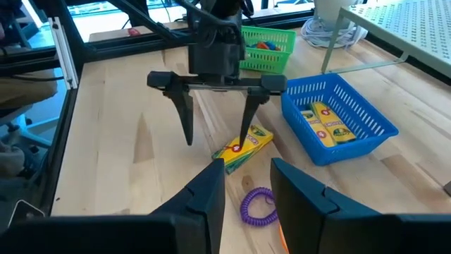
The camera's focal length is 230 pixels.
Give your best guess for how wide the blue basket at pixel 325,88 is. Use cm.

Maybe 11.9 centimetres.

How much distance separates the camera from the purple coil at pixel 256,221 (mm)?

The camera is 267 millimetres from the purple coil at pixel 256,221.

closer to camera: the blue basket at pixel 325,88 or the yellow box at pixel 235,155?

That's the yellow box.

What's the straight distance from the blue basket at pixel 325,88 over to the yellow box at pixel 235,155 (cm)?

Looks like 21.1 centimetres.

